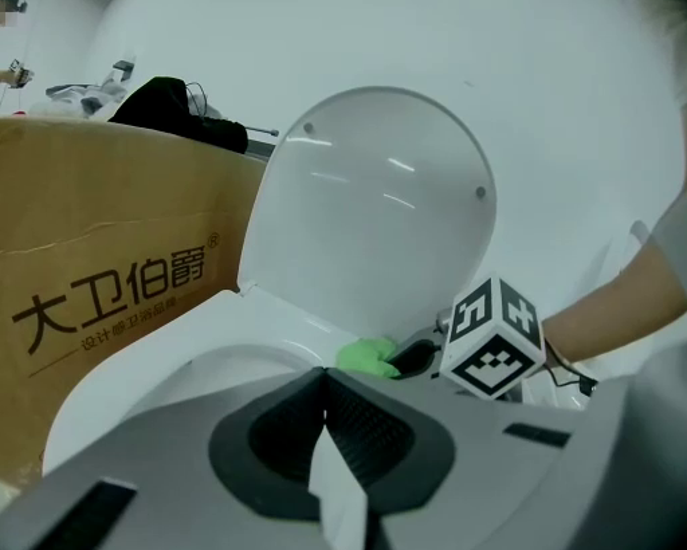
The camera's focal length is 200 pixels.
Give the 3D distance separating the point at 303,396 and the point at 440,366. In cm, please. A rough figure will do.
Around 13 cm
How far does the point at 303,396 lie from the point of view of this shot (cm)? A rough figure will do.
Around 8 cm
What's the range from the camera to the point at 416,244 (cm)? A rough figure will do.
Around 29 cm
Camera distance of the point at 285,360 (cm)? A rough figure will do.
Around 32 cm
Is the point at 255,313 set back farther from the camera than the point at 440,366?
Yes
If you measured from the camera, would the point at 489,374 or the point at 372,101 be closer?
The point at 489,374
